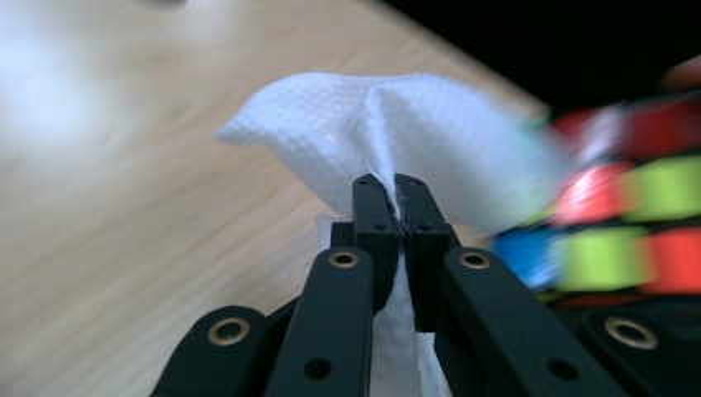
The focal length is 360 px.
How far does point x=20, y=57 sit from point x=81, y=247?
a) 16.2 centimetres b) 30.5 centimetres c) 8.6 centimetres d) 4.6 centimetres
a

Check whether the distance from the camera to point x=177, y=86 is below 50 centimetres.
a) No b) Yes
b

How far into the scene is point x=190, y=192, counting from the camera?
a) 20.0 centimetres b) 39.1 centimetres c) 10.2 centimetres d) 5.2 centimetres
a

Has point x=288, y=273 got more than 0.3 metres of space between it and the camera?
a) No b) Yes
a

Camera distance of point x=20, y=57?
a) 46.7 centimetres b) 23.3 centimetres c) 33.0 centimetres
b

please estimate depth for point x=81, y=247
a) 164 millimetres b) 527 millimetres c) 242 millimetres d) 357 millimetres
a

